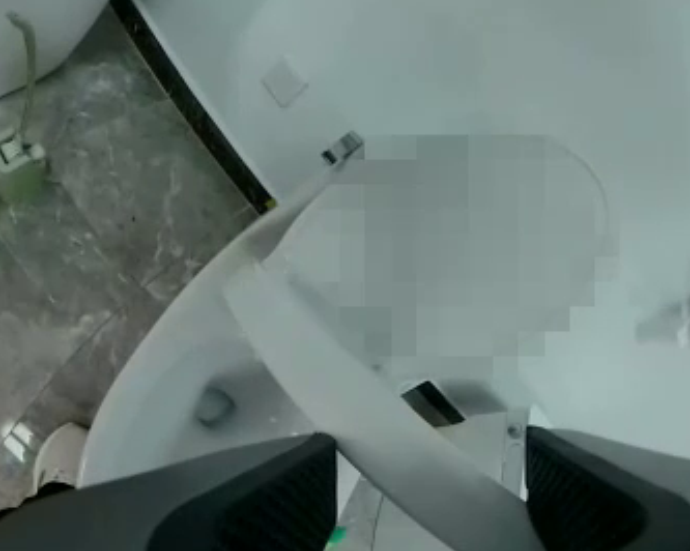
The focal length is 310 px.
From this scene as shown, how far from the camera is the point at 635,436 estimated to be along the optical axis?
2.667ft

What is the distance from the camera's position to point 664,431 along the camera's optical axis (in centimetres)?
72.8

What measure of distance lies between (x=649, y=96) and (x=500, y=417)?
0.877 metres

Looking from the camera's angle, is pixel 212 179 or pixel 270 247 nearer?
pixel 270 247

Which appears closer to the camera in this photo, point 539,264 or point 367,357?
point 539,264

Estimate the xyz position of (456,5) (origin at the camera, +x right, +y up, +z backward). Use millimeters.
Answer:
(166, 477, -420)

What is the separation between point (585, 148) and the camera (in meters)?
0.447

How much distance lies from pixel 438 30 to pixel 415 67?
82 mm

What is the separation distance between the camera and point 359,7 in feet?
1.644

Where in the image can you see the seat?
(386, 438)

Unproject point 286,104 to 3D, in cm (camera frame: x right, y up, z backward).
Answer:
(-15.0, 39.9, -70.3)

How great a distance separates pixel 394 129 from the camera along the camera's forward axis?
2.038ft

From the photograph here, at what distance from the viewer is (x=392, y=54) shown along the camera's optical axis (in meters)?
0.530

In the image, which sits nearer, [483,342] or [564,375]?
[483,342]

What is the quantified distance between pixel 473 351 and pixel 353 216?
27.4 centimetres

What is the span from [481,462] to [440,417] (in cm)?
46.7

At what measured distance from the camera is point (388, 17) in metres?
0.490

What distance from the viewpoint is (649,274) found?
0.499 m
